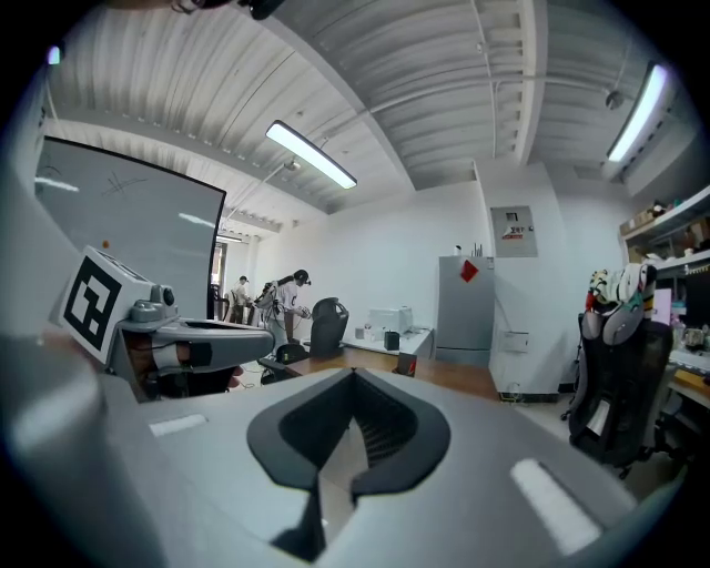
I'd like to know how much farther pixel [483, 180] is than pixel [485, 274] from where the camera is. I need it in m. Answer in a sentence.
The additional distance from the camera to pixel [483, 180], beyond pixel [485, 274], is 0.28 meters.
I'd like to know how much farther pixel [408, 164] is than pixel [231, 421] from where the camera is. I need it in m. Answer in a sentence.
The additional distance from the camera to pixel [408, 164], beyond pixel [231, 421], is 1.91 meters.
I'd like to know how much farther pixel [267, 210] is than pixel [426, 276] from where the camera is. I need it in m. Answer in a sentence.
The additional distance from the camera to pixel [267, 210], beyond pixel [426, 276], is 1.05 meters.
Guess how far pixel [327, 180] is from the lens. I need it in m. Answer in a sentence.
The camera is separated from pixel [327, 180] by 2.30 meters.
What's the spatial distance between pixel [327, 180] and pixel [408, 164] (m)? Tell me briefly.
Straight-line distance, pixel [327, 180] to pixel [408, 164]: 1.21 meters.
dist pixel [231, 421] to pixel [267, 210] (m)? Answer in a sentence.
distance from pixel [231, 421] to pixel [267, 210] is roughly 3.90 meters
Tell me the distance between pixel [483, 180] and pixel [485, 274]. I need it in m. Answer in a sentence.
From pixel [483, 180] to pixel [485, 274] it is 1.28 meters.
